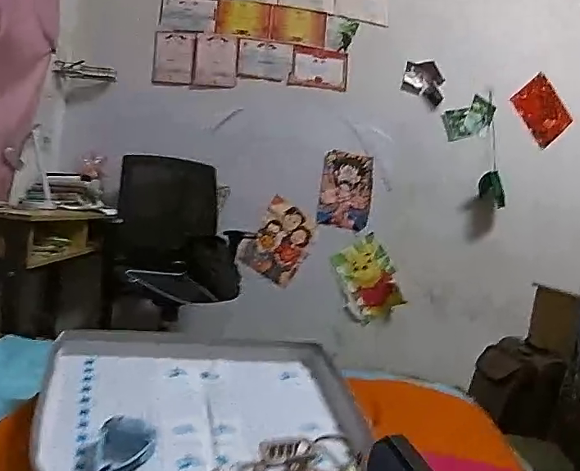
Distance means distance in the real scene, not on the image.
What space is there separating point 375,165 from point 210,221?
0.86m

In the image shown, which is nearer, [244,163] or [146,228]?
[146,228]

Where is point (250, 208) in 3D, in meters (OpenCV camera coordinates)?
(-0.187, -0.128, 2.395)

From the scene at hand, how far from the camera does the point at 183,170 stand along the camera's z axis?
88.34 inches

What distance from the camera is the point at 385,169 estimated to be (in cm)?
244.6

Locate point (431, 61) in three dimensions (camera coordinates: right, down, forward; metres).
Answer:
(0.771, -0.896, 2.454)

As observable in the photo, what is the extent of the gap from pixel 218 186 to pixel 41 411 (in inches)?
78.01

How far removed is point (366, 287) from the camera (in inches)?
96.49

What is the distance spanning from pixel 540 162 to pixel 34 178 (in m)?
2.52

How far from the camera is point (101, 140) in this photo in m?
2.32

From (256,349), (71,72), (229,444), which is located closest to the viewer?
(229,444)

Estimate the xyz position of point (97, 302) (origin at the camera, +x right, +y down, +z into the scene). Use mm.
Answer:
(-936, 324, 2313)

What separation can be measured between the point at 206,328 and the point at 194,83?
119.7cm

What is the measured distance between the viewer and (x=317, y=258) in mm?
2427

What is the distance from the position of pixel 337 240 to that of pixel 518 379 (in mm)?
1198

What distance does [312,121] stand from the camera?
7.912 feet

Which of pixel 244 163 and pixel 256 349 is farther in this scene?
pixel 244 163

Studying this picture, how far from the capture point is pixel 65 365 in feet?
1.80

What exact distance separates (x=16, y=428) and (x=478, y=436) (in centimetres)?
58.8

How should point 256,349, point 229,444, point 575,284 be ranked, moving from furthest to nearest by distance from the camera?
point 575,284, point 256,349, point 229,444

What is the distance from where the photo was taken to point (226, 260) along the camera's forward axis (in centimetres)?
194.1

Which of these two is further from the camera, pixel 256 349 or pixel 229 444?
pixel 256 349

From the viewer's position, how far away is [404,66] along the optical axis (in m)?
2.44
